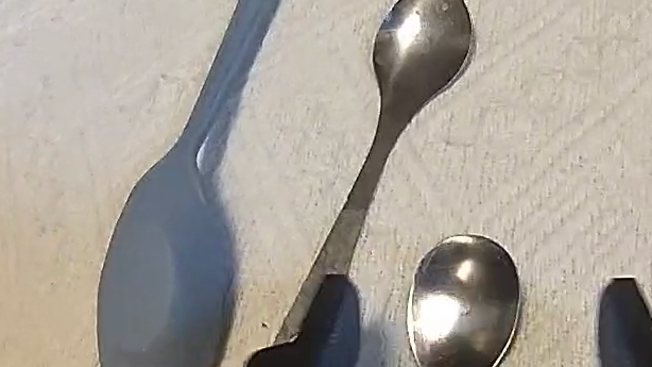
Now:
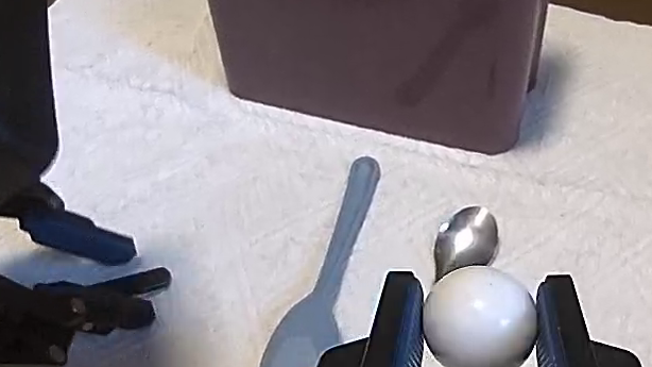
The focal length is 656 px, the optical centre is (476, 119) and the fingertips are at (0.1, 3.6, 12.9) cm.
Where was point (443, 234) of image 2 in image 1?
[384, 34]
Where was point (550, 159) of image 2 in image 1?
out of view
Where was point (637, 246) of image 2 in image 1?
out of view
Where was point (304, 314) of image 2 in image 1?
[163, 179]
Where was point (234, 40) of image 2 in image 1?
out of view
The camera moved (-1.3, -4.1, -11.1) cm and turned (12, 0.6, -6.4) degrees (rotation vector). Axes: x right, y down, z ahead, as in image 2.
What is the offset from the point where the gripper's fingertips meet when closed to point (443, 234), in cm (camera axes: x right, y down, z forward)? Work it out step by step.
Same point in image 1: (384, 34)
Lens distortion: small
Corrected for the turn = (384, 34) rotated by (-12, -0.6, 6.4) degrees = (380, 162)
Shift in y = 162 − 234 = -72 px
Pixels from centre = 162 − 119 = 43 px
Depth = (focal length × move down − pixels from centre × move ahead) / shift = (656 × (-4.1) − 43 × (-11.1)) / (-72) = (-2689.6 − (-477.3)) / (-72) = -2212.3 / (-72) = 30.7 cm
Right of the camera = (x − centre x) × depth / focal length = (443 − 476) × 30.7 / 656 = -1.5 cm
Down from the camera = (y − centre y) × depth / focal length = (234 − 119) × 30.7 / 656 = 5.4 cm
Offset = (right, down, depth) − fingertips = (-1.5, 5.4, 30.7) − (0.1, 3.6, 12.9) = (-1.6, 1.8, 17.8) cm
Between the fingers? no
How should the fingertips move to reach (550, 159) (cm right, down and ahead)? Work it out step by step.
Same point in image 1: out of view, so can't triangulate
Depth ≈ 34.7 cm
Right of the camera = (x − centre x) × depth / focal length = (550 − 476) × 34.7 / 656 = 3.9 cm
Down from the camera = (y − centre y) × depth / focal length = (159 − 119) × 34.7 / 656 = 2.1 cm
Offset = (right, down, depth) − fingertips = (3.9, 2.1, 34.7) − (0.1, 3.6, 12.9) = (3.8, -1.5, 21.8) cm
Between the fingers? no
